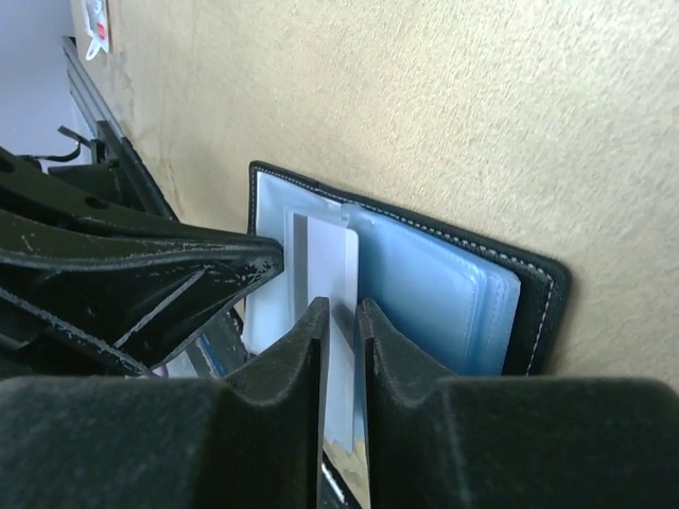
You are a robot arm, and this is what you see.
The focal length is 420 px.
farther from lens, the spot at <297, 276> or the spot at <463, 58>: The spot at <297, 276>.
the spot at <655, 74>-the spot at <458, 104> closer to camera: The spot at <655, 74>.
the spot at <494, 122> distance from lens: 105 millimetres.
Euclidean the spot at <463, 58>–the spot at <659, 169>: 54 millimetres.
